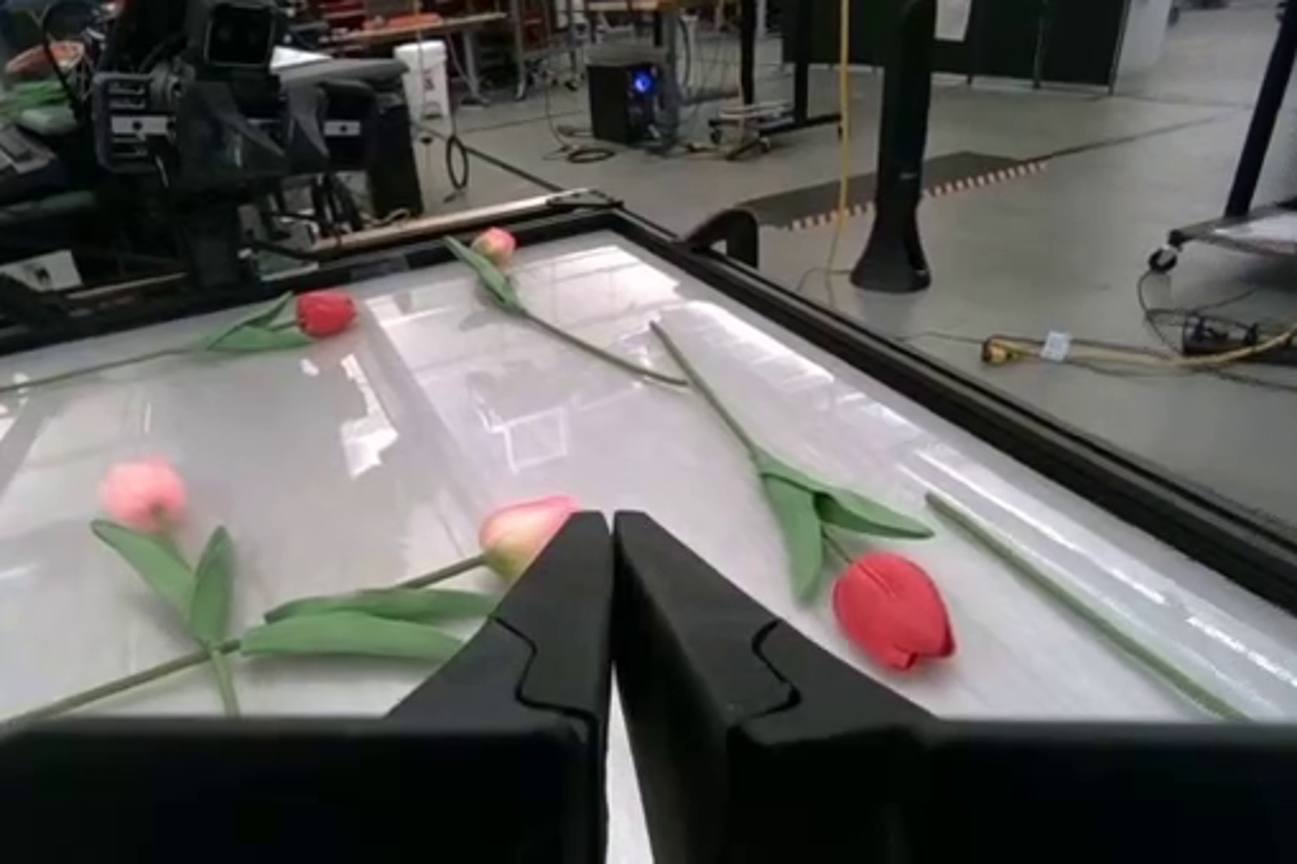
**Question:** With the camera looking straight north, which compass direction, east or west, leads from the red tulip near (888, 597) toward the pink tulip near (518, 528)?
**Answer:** West

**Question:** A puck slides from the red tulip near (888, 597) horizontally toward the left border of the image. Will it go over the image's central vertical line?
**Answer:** Yes

